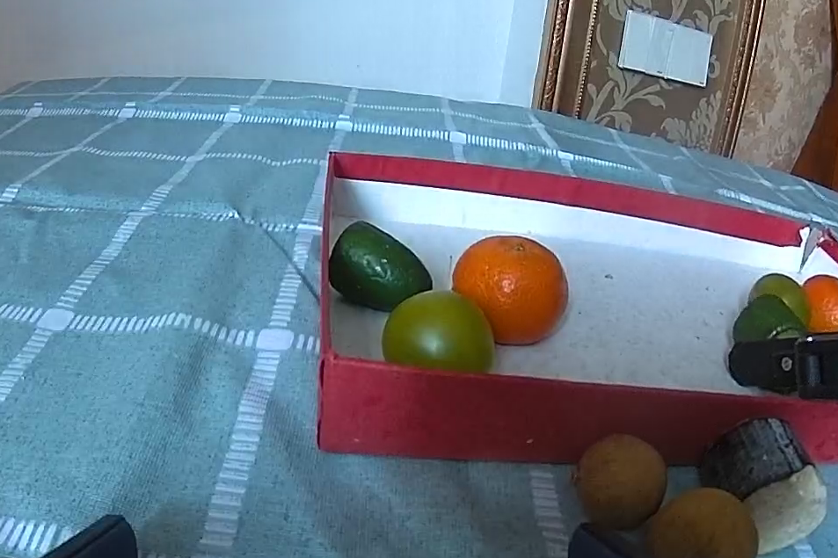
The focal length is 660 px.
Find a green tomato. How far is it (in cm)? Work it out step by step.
Pixel: (437, 329)
Edges: (386, 323), (492, 335)
Span in pixels = sqrt((492 - 386)^2 + (335 - 323)^2) = 107 px
Actual span ≈ 3.4 cm
Distance from the camera = focal length * actual span / span in pixels = 660 * 3.4 / 107 = 21.0 cm
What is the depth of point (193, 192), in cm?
35.4
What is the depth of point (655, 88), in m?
0.85
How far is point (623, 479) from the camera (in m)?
0.17
